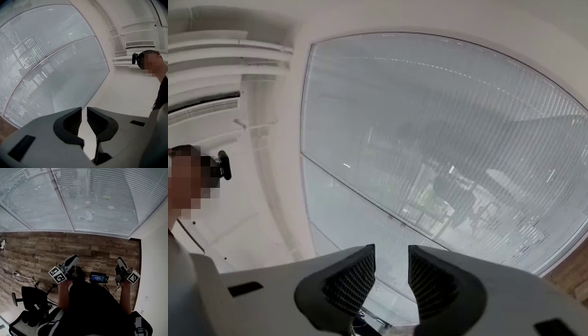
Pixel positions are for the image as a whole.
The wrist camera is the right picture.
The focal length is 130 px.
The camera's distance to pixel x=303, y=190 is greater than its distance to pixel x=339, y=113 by 0.571 m.
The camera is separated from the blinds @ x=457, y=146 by 0.498 m.
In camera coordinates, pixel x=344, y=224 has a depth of 1.099 m.
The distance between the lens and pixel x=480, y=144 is 0.447 m.
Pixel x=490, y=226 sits 0.479 m from the camera.
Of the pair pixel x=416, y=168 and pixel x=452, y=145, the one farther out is pixel x=416, y=168.
